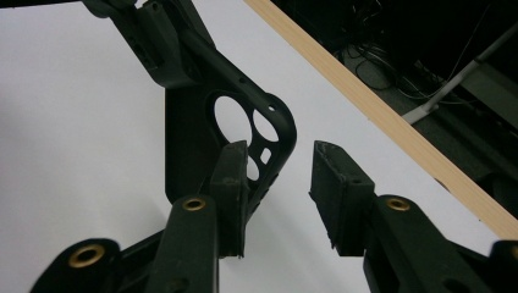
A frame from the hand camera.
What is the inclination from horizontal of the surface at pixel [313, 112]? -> 0°
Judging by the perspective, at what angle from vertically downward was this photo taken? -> 38°
